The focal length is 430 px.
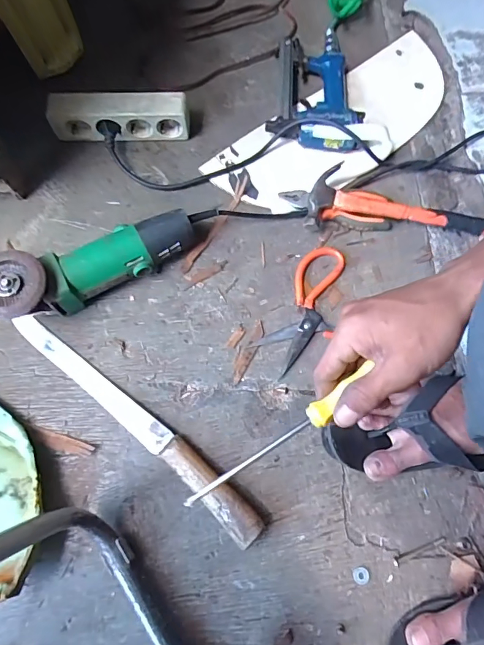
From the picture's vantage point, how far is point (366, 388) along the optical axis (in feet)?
1.011

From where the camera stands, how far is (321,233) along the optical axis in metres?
0.606

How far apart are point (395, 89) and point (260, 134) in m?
0.253

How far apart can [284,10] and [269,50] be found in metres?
0.103

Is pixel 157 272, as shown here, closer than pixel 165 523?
No

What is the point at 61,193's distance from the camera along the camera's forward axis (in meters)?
0.620

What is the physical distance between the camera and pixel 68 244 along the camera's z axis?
601mm

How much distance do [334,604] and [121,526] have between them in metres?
0.255

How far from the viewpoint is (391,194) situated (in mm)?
655

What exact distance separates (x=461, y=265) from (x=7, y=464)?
20.46 inches

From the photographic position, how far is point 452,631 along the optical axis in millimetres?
440

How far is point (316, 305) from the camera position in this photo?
58.1 cm

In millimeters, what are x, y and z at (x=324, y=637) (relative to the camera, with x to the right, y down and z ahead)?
(90, 343, 465)

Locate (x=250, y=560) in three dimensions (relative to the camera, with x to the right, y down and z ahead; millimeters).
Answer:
(10, 271, 486)

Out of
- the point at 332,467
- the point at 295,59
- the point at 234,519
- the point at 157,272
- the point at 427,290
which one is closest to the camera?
the point at 427,290

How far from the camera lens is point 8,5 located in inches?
21.95

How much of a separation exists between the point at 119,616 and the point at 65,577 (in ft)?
0.241

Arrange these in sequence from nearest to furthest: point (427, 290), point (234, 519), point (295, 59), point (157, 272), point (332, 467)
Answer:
point (427, 290) → point (234, 519) → point (332, 467) → point (157, 272) → point (295, 59)

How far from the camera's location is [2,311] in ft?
1.557

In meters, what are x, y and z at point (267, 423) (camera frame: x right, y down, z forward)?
(0.032, 0.126, 0.531)

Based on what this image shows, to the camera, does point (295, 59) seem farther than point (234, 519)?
Yes

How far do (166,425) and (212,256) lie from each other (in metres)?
0.236

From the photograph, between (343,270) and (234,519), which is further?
(343,270)
